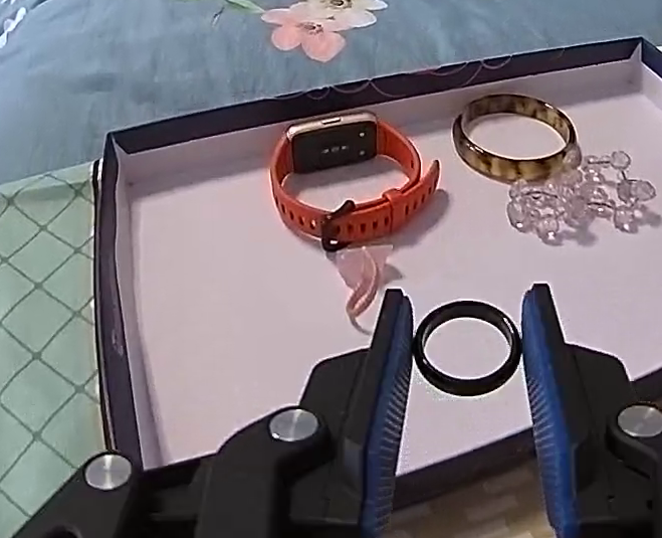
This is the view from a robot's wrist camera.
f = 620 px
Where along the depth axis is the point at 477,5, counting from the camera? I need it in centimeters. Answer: Close to 55.8 cm.
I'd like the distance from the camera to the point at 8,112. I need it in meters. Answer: About 0.433 m from the camera.
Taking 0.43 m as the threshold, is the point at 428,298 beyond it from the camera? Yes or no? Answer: No
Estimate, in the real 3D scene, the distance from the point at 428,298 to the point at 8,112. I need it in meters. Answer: Best guess: 0.377 m.
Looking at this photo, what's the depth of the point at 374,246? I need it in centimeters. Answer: It's 25.4 cm away.
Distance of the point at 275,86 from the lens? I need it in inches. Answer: It's about 18.4 in away.
